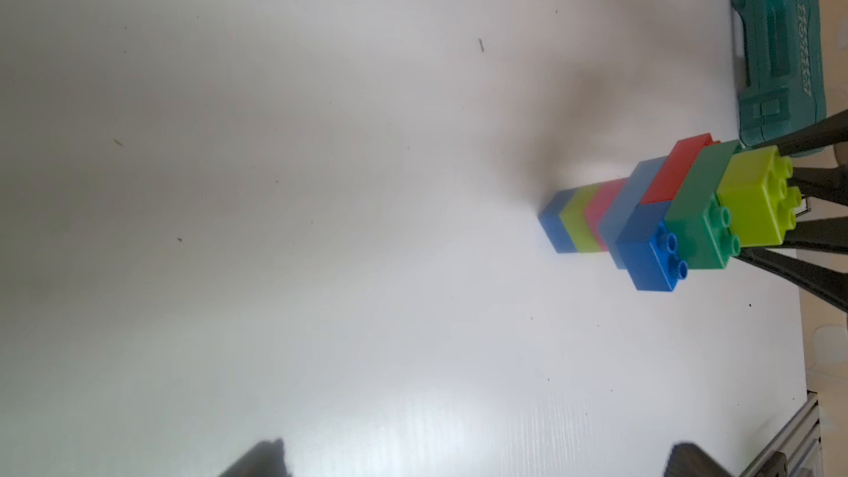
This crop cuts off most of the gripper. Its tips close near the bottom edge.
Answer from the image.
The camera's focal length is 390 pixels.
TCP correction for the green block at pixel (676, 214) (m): right 0.101; up 0.010
